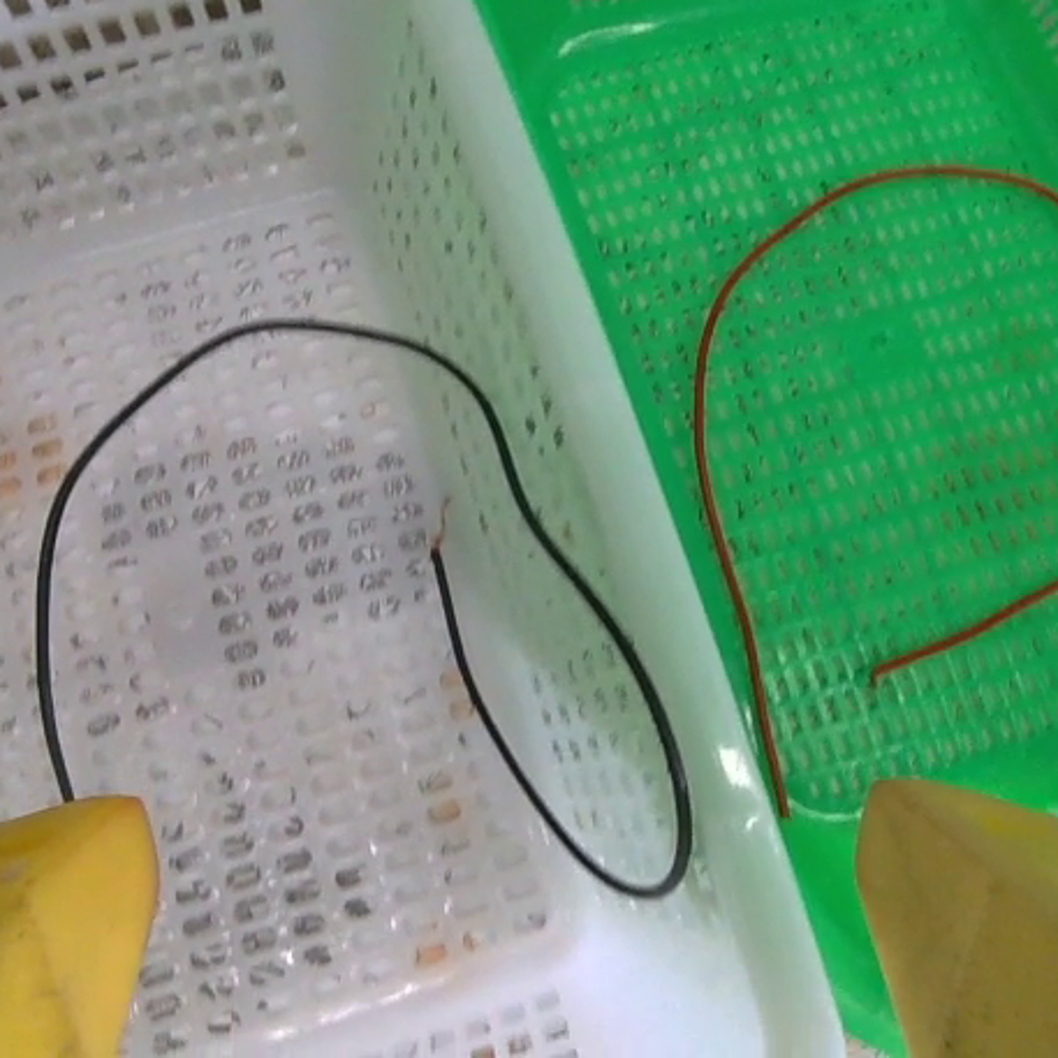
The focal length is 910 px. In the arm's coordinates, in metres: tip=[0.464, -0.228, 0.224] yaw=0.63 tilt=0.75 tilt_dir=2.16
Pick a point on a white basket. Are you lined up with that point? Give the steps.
White basket: at (31, 167)
Spot straight below the gripper: (483, 800)
Error right in the picture ≈ -0.147 m
Error up in the picture ≈ 0.200 m
Picture right, in the arm's axes = (cos(yaw), sin(yaw)) = (cos(0.63), sin(0.63)) = (0.808, 0.589)
Picture up, in the arm's axes = (-sin(yaw), cos(yaw)) = (-0.589, 0.808)
Move = error right * picture right + error up * picture up = -0.147 * (0.808, 0.589) + 0.200 * (-0.589, 0.808) = (-0.237, 0.075) m
Goal = tip + move = (0.464, -0.228) + (-0.237, 0.075) = (0.227, -0.153) m
Distance to move = sqrt((-0.237)^2 + 0.075^2) = 0.249 m
Lined up (within 0.02 m)? 0.249 >= 0.02, so no
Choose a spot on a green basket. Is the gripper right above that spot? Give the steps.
Green basket: at (936, 399)
Spot straight below the gripper: (483, 800)
Error right in the picture ≈ 0.162 m
Error up in the picture ≈ 0.132 m
Picture right, in the arm's axes = (cos(yaw), sin(yaw)) = (cos(0.63), sin(0.63)) = (0.808, 0.589)
Picture up, in the arm's axes = (-sin(yaw), cos(yaw)) = (-0.589, 0.808)
Move = error right * picture right + error up * picture up = 0.162 * (0.808, 0.589) + 0.132 * (-0.589, 0.808) = (0.053, 0.202) m
Goal = tip + move = (0.464, -0.228) + (0.053, 0.202) = (0.517, -0.026) m
Distance to move = sqrt(0.053^2 + 0.202^2) = 0.209 m
Lined up (within 0.02 m)? 0.209 >= 0.02, so no
